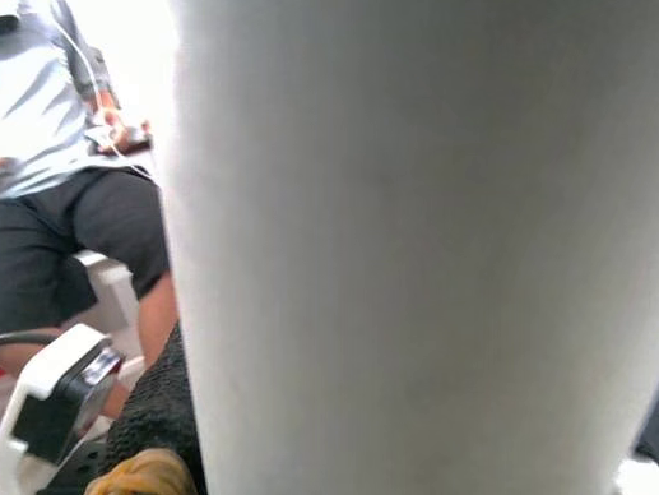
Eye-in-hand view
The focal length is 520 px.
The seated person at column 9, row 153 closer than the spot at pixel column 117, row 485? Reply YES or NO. NO
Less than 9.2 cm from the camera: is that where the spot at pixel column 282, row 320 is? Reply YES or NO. YES
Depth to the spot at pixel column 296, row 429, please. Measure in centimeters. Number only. 5.3
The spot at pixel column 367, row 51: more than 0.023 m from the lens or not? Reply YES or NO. YES
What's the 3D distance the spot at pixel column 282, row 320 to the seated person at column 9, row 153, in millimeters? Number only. 1167
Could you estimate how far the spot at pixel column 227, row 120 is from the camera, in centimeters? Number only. 4.6
